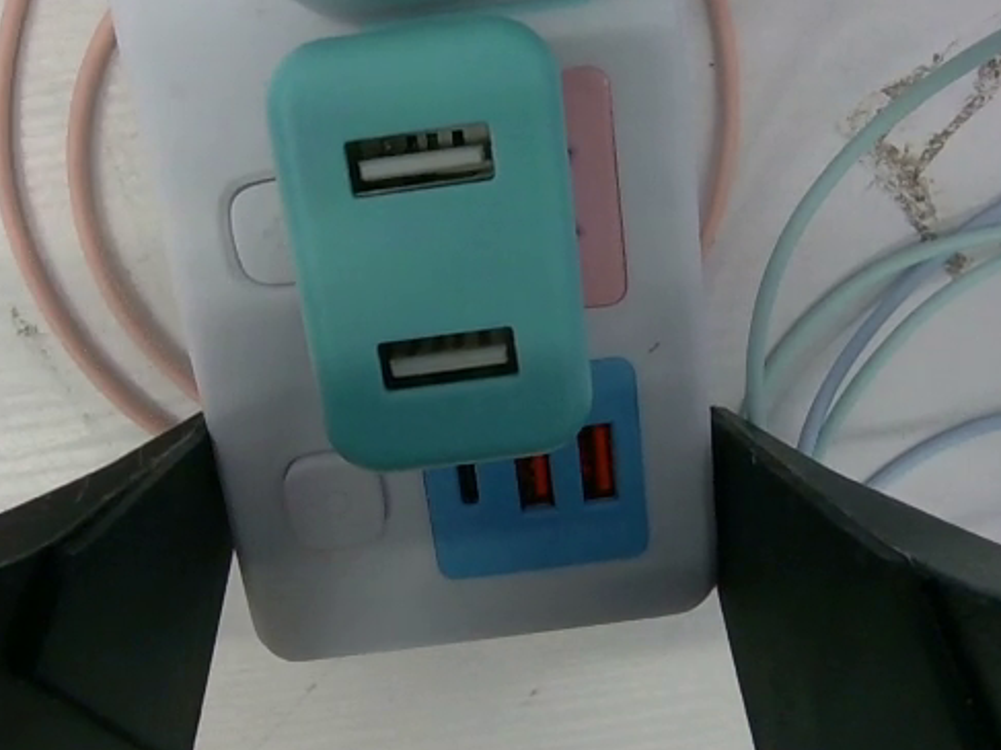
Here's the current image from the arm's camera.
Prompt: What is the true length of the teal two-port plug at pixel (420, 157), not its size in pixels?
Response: 5.1cm

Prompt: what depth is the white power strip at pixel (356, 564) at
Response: 12.3cm

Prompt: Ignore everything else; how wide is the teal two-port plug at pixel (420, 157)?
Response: 3.2cm

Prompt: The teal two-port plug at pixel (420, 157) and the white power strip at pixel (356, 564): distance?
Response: 6.6cm

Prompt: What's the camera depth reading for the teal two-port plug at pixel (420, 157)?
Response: 8.9cm

